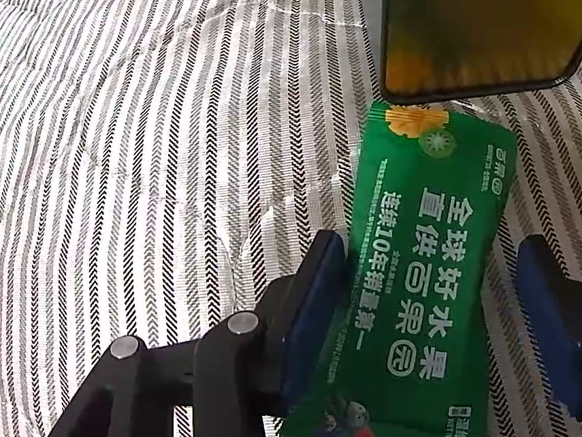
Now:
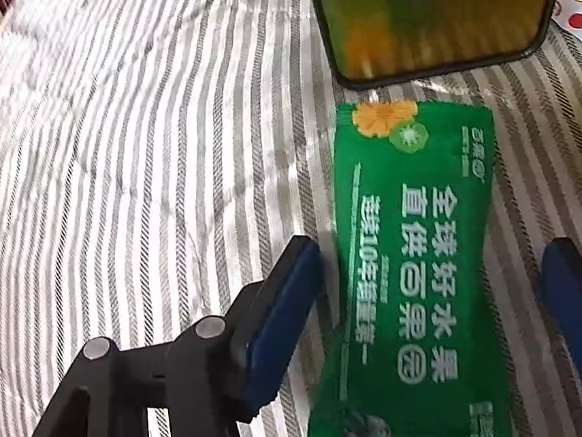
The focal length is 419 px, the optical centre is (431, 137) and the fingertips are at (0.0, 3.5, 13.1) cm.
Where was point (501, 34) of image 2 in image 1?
[536, 62]
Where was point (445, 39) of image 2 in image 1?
[486, 62]
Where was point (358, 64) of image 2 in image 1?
[401, 78]
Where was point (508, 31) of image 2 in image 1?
[543, 61]
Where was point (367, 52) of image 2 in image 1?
[411, 67]
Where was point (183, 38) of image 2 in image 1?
[207, 32]
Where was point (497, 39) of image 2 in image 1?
[532, 66]
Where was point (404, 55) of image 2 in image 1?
[446, 73]
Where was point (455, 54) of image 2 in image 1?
[493, 77]
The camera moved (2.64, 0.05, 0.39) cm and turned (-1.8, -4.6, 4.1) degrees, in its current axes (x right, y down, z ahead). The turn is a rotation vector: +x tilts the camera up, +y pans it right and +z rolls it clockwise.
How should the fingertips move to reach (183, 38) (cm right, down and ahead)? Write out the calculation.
Match in image 1: (207, 32)
Lens distortion: too large to triangulate
Estimated depth: about 17.2 cm
Right of the camera: about -12.0 cm
Down from the camera: about -4.8 cm
Offset = (right, down, depth) - fingertips = (-12.0, -4.8, 17.2) - (0.0, 3.5, 13.1) = (-12.0, -8.3, 4.1) cm
Would the fingertips close on that exact spot? no
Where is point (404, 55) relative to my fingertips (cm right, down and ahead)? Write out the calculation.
Match in image 1: (446, 73)
Lens distortion: small
Without the rotation = (446, 73) rotated by (1.8, 4.6, -4.1) degrees = (475, 57)
Shift in x = 475 - 404 = 71 px
Pixels from centre = 475 - 431 = 44 px
Depth = (focal length * move right - pixels from centre * move ahead) / shift = (419 * 2.64 - 44 * 0.39) / 71 = (1106.16 - 17.16) / 71 = 1089 / 71 = 15.3 cm
Right of the camera = (x - centre x) * depth / focal length = (404 - 431) * 15.3 / 419 = -1.0 cm
Down from the camera = (y - centre y) * depth / focal length = (55 - 137) * 15.3 / 419 = -3.0 cm
Offset = (right, down, depth) - fingertips = (-1.0, -3.0, 15.3) - (0.0, 3.5, 13.1) = (-1.0, -6.5, 2.2) cm
Would the fingertips close on that exact spot? no
